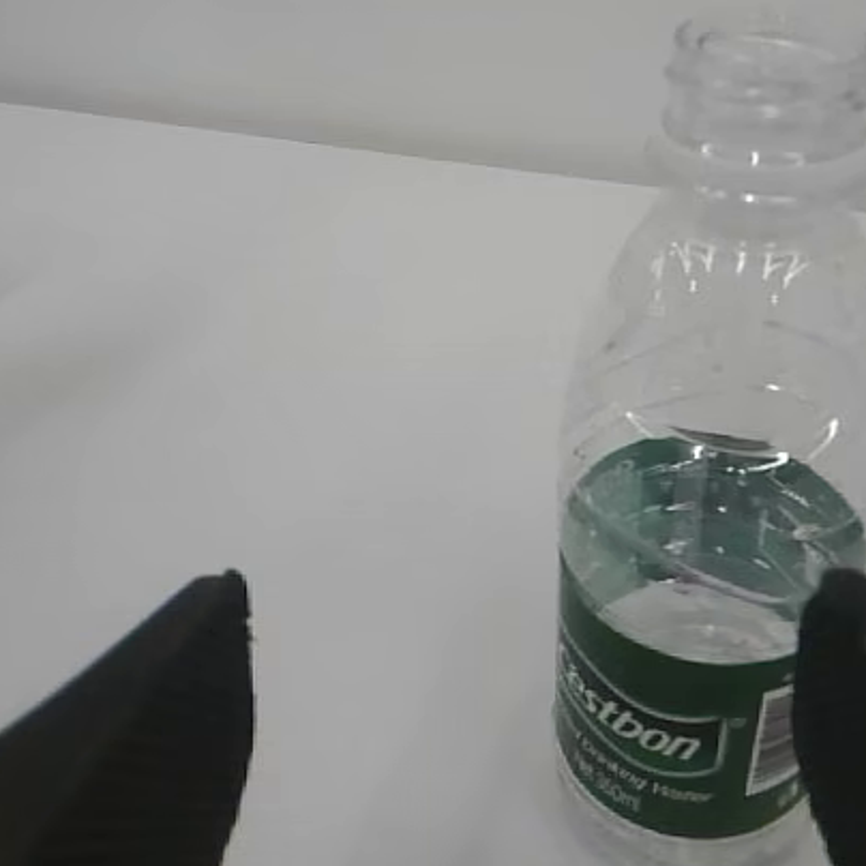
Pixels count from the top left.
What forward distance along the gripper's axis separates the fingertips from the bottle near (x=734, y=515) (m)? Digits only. 0.046
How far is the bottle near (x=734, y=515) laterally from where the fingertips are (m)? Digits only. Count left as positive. -0.036
